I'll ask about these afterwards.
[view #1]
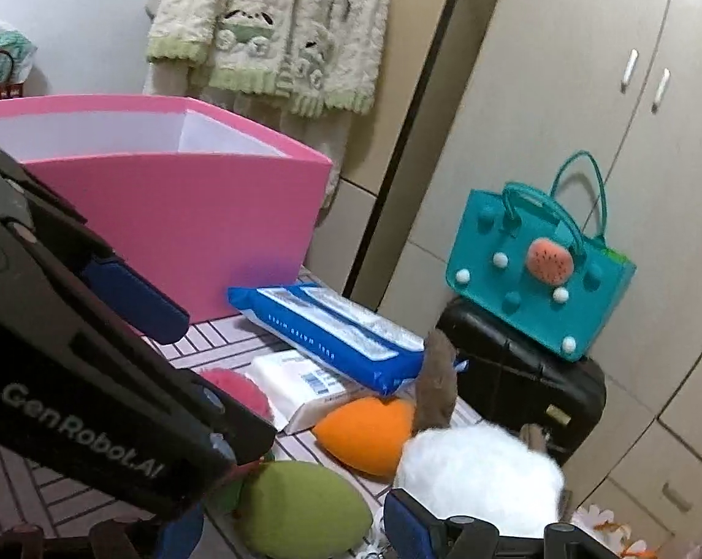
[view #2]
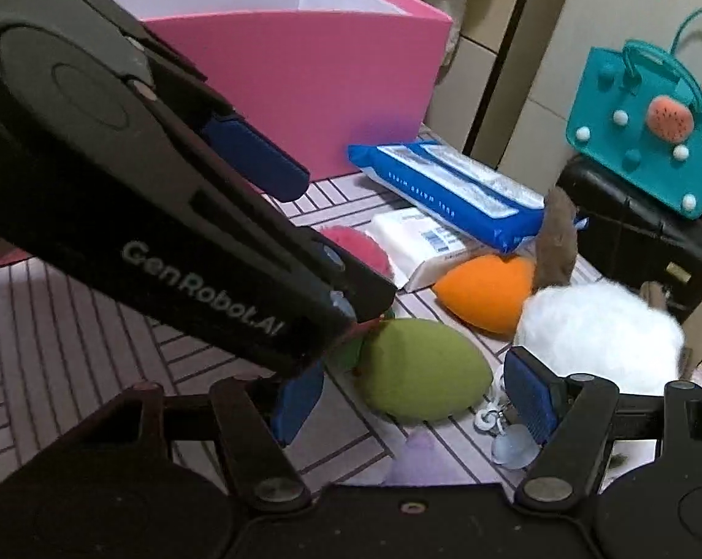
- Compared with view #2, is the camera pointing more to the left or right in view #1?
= right
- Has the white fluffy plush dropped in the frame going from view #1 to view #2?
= no
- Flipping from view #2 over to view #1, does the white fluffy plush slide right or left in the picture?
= left
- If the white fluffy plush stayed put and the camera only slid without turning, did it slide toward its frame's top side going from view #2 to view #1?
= yes
